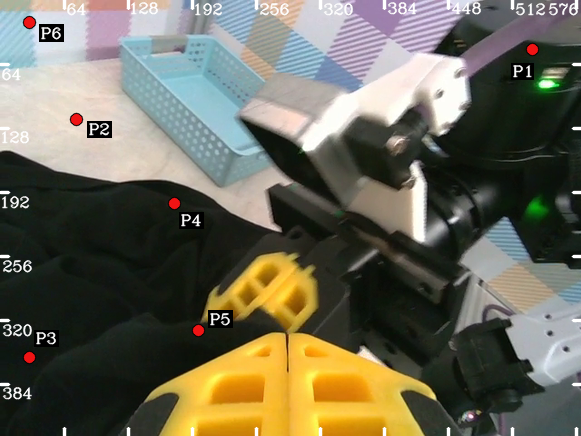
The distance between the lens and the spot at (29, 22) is 524 millimetres.
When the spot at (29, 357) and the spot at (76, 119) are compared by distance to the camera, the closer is the spot at (29, 357).
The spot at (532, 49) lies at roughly 129 millimetres from the camera.
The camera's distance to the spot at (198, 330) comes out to 121 millimetres.
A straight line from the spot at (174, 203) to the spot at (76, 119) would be 222 millimetres long.
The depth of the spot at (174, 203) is 458 millimetres.
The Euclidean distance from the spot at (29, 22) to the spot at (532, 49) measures 655 millimetres.
